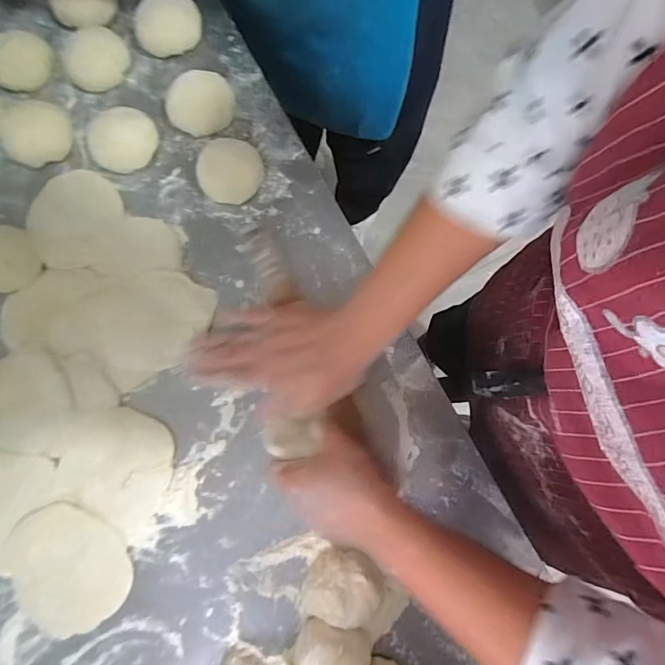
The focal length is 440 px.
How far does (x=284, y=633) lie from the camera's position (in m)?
0.378

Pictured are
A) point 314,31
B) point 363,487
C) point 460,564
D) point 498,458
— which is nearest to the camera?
point 460,564

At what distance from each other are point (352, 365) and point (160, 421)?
19.6 centimetres

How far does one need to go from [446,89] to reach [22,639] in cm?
166.9

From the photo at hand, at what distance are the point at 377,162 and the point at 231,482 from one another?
31.84 inches

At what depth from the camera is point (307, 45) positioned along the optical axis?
2.015ft

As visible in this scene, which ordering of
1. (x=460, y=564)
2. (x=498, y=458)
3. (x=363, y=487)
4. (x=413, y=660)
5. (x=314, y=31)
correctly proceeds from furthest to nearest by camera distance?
(x=314, y=31), (x=498, y=458), (x=413, y=660), (x=363, y=487), (x=460, y=564)

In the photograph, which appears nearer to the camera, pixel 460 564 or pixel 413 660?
pixel 460 564

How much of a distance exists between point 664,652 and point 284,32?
0.722m

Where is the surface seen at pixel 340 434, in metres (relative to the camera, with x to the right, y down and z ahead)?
(0.006, 0.080, 0.342)

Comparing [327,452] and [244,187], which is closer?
[327,452]

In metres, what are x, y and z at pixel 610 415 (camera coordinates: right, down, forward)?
(0.121, 0.036, 0.191)

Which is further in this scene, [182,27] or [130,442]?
[182,27]

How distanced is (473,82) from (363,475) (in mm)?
1563

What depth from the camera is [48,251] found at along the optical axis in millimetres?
443

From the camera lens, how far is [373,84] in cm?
67.7

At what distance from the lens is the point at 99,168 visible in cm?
46.1

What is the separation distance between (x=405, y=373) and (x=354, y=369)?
82 mm

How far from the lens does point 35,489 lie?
1.294 feet

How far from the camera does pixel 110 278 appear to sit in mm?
431

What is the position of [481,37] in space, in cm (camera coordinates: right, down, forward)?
(49.5, -97.9, 145.4)

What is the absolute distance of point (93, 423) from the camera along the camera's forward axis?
0.402 metres

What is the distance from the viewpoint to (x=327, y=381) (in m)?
0.364
